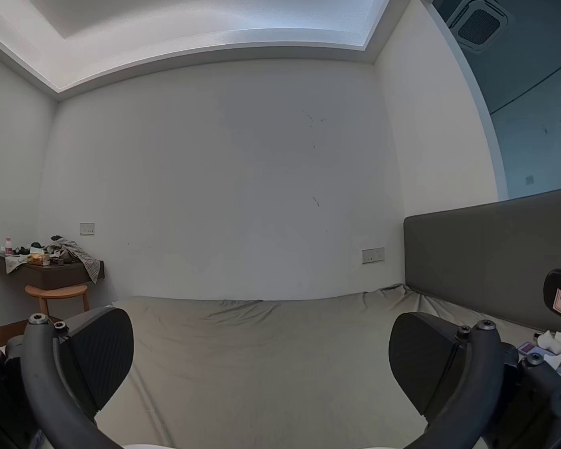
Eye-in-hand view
Depth reading at pixel (x=213, y=106)?
1.50 m.
Quick one: depth of pixel (x=314, y=341)?
0.88 m.
Camera distance of pixel (x=290, y=86)?
1.54 m.
Is pixel (x=416, y=69) farther from the camera than pixel (x=278, y=40), or is it the other way around?
Pixel (x=278, y=40).
Depth to pixel (x=224, y=291), please.
1.46 m.
How far is pixel (x=245, y=300) from me, looking through this camera?
1.47 m.
